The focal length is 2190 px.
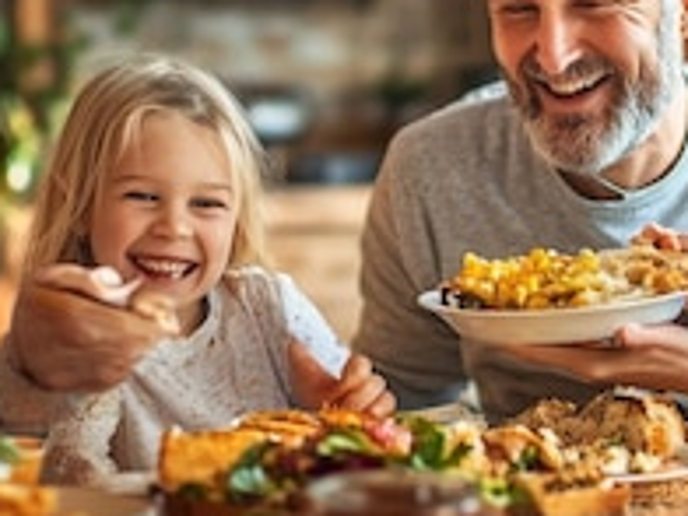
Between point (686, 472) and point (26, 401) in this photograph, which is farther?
point (26, 401)

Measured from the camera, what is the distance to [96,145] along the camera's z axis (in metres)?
2.92

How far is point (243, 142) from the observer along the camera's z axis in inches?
118

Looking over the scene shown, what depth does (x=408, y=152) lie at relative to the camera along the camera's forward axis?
10.6ft

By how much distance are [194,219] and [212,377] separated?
21cm

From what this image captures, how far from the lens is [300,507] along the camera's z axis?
1.66 meters

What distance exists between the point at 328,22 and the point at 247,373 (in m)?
5.29

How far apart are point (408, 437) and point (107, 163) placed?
1.04 m

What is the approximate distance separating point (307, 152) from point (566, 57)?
4.95 metres

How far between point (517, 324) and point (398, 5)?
19.4ft

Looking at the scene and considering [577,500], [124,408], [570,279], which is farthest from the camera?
[124,408]

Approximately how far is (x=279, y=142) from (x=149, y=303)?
18.0 ft

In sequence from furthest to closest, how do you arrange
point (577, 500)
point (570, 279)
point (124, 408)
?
point (124, 408) > point (570, 279) > point (577, 500)

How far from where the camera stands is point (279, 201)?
287 inches

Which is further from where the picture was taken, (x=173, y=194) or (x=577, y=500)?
(x=173, y=194)

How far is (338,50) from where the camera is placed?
8.11m

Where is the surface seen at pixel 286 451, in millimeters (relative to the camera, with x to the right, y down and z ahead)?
(-50, 168, 1911)

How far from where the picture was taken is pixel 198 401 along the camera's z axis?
2.87 metres

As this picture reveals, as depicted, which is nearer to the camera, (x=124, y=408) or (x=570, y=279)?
(x=570, y=279)

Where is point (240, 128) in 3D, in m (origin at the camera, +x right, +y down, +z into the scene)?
(-0.14, -0.18, 2.99)

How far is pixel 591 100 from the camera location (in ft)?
9.70

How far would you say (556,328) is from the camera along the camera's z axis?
2.28 meters

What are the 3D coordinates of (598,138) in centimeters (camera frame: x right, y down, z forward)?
(35, -16, 297)
